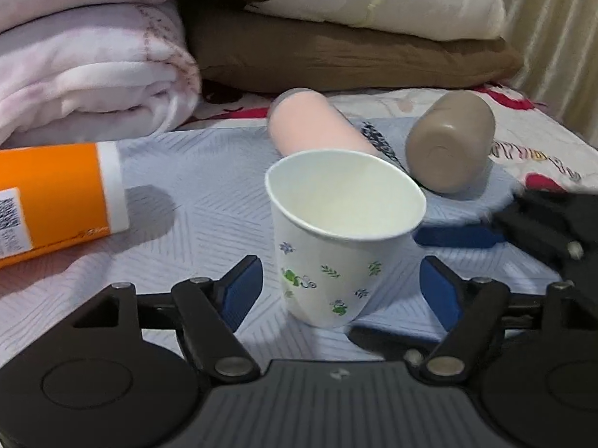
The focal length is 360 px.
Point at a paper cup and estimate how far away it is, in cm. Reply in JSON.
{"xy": [337, 237], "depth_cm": 13.8}
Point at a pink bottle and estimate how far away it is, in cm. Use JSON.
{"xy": [318, 122], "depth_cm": 27.2}
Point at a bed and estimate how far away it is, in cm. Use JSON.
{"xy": [198, 180], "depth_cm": 27.5}
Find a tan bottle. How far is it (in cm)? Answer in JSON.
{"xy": [448, 141], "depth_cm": 29.1}
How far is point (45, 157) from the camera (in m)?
0.159
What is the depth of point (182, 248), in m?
0.216
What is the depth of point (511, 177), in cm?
38.3
